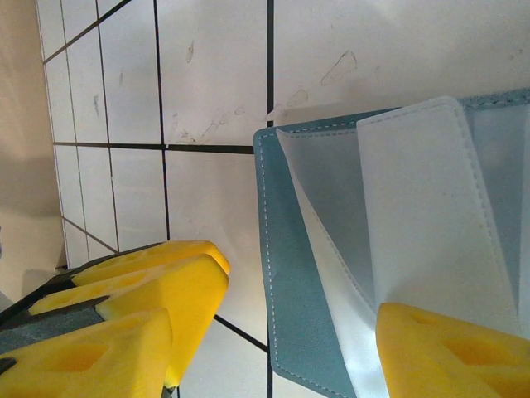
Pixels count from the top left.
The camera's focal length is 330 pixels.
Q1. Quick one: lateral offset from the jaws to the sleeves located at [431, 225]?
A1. right 4.2 cm

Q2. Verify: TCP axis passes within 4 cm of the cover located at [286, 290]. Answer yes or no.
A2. yes

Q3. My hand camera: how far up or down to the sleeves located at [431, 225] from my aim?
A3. up 2.8 cm

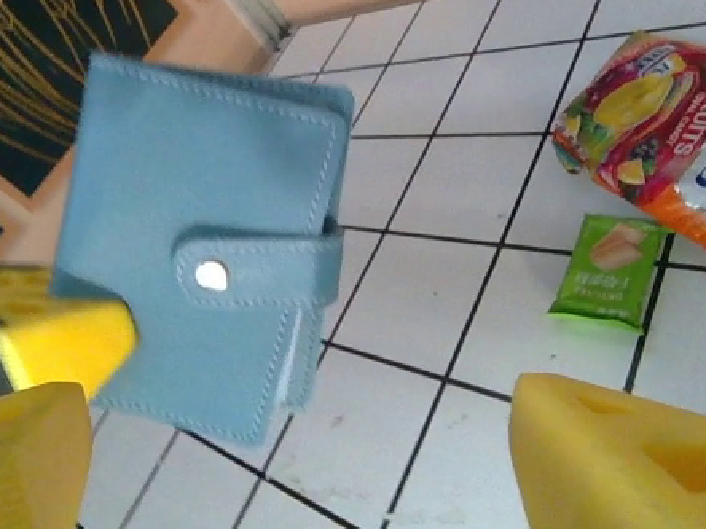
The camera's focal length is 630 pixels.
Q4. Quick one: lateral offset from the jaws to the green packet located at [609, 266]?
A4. right 18.2 cm

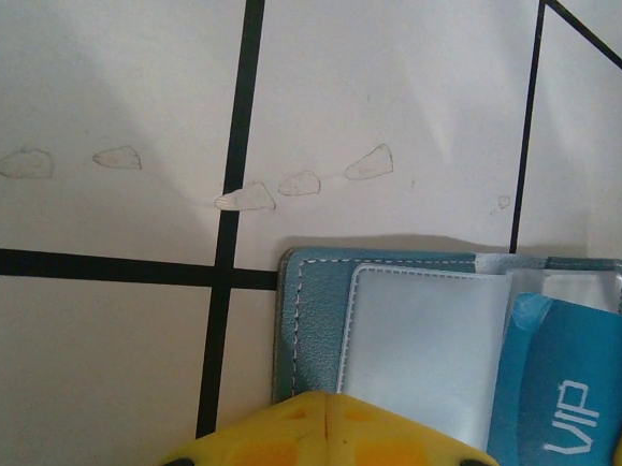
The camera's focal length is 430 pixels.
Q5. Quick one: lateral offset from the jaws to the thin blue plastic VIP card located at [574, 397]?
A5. right 7.2 cm

